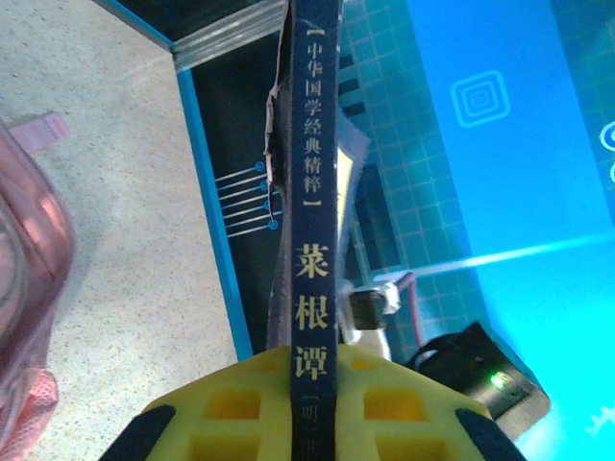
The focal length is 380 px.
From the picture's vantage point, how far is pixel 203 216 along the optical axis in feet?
2.092

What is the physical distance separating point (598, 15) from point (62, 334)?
0.773m

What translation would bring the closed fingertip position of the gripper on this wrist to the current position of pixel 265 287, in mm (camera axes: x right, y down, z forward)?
(-78, 72, 599)

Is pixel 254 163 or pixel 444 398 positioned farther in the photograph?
pixel 254 163

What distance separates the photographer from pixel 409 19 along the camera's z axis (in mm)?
606

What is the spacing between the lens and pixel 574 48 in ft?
1.732

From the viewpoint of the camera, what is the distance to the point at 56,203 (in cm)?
31.1

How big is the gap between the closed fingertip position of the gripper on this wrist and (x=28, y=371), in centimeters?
25.8

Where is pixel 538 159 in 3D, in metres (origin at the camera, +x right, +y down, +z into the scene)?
(0.340, -0.103, 0.545)

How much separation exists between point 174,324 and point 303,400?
484mm

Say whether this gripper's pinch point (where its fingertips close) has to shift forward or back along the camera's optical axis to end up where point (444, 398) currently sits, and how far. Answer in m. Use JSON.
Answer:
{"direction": "back", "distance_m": 0.027}

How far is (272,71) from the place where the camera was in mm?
686

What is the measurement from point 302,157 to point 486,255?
576 mm

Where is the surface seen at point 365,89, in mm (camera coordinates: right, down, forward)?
(98, -237, 630)

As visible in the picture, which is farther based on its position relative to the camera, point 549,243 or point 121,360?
point 549,243

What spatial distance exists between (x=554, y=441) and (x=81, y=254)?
2.263 ft

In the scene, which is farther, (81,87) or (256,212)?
(256,212)

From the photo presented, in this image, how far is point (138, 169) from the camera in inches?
20.18

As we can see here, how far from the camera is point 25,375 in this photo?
0.822 ft

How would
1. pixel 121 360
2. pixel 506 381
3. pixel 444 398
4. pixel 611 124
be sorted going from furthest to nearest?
pixel 611 124 > pixel 121 360 > pixel 506 381 > pixel 444 398

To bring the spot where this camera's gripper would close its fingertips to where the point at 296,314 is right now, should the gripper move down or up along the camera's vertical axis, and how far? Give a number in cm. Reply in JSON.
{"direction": "up", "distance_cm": 1.9}

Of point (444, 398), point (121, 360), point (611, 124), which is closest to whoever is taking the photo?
point (444, 398)

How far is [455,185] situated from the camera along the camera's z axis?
584 millimetres

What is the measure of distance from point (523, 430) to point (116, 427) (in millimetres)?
376

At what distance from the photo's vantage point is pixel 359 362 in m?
0.080

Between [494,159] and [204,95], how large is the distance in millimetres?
537

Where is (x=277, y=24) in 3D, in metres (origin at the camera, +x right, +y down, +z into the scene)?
(-0.054, -0.370, 0.668)
